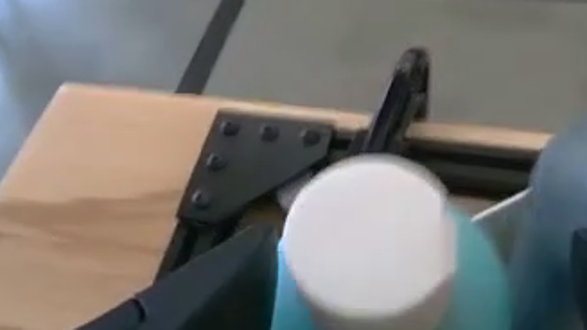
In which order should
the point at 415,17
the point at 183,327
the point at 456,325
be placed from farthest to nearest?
the point at 415,17 > the point at 456,325 > the point at 183,327

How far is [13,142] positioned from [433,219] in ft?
5.217

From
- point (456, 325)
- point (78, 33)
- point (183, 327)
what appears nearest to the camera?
point (183, 327)

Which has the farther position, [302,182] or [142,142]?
[142,142]

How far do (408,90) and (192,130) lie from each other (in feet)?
0.394

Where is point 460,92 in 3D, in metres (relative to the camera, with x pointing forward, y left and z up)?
(1.337, -0.397, 0.172)

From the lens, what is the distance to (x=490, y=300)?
106 millimetres

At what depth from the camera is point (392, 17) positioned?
150.5cm

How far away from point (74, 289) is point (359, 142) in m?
0.149

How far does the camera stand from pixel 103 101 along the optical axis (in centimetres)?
35.0

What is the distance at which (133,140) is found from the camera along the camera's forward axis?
0.328 metres

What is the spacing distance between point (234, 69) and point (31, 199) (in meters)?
1.217

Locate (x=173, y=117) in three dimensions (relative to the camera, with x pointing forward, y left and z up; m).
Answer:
(0.332, 0.065, 0.026)

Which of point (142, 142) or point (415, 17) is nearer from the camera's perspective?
point (142, 142)

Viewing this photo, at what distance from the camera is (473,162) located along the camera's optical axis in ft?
0.881

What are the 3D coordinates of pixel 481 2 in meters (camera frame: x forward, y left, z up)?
(1.474, -0.498, 0.430)

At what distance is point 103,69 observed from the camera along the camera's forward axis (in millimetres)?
1596

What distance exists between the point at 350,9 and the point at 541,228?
1494 mm

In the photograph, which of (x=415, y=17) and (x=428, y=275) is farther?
(x=415, y=17)

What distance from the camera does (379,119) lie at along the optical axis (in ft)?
0.894

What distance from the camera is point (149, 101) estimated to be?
0.342 metres

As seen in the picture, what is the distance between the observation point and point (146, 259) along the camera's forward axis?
28.7 cm

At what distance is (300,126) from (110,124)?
0.119 meters
